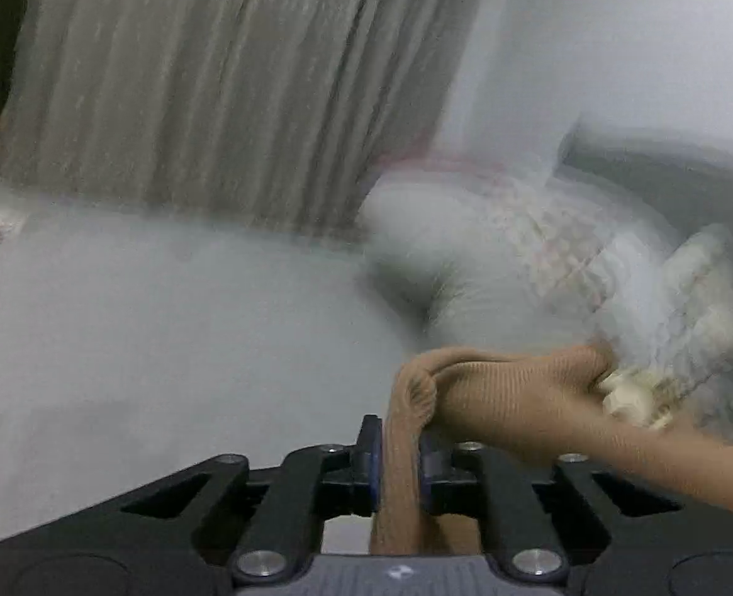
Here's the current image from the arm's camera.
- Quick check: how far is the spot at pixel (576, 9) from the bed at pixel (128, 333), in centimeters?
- 205.9 centimeters
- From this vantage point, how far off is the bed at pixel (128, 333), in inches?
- 23.9 inches
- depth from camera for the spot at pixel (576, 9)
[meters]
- 1.599 meters
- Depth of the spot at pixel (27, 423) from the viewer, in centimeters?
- 40.7 centimeters
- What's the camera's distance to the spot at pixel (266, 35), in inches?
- 76.6 inches
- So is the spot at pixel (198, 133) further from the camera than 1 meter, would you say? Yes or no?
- yes
